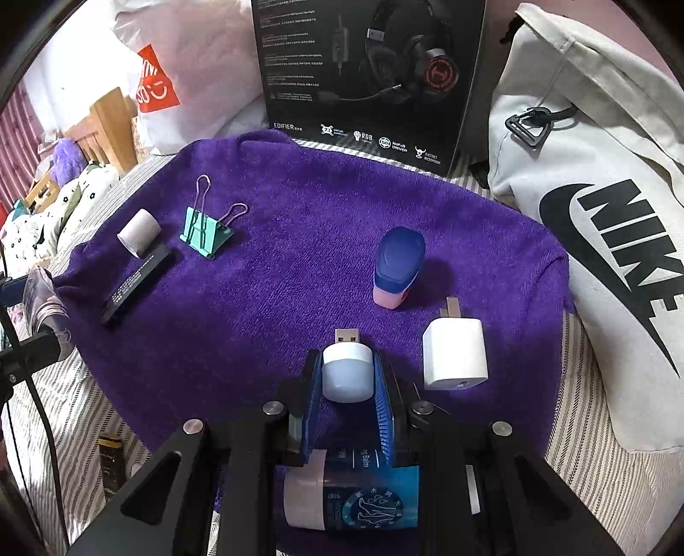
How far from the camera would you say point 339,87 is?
0.606 ft

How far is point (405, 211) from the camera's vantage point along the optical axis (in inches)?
6.59

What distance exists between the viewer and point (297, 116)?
0.755ft

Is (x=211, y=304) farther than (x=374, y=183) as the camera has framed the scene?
No

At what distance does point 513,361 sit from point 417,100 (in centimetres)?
20.2

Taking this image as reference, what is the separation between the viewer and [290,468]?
0.248ft

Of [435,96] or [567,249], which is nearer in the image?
[567,249]

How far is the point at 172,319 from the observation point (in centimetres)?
14.0

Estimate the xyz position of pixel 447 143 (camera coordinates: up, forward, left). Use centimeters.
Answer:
(12.7, 18.9, -8.5)

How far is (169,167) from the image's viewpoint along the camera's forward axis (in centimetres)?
18.9

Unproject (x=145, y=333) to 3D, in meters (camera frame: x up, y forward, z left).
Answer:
(-0.028, 0.134, 0.134)

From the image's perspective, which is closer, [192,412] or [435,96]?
[192,412]

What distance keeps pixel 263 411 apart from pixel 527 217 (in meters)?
0.178

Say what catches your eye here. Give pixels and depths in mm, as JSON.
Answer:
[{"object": "small USB light", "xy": [346, 372], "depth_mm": 105}, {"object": "purple towel", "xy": [299, 256], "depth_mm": 162}, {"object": "white charger", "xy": [455, 359], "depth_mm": 101}]

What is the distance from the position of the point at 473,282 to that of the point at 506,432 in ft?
0.344

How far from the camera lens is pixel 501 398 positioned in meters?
0.109

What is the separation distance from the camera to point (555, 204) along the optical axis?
12.2 cm

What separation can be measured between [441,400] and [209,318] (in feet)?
0.447
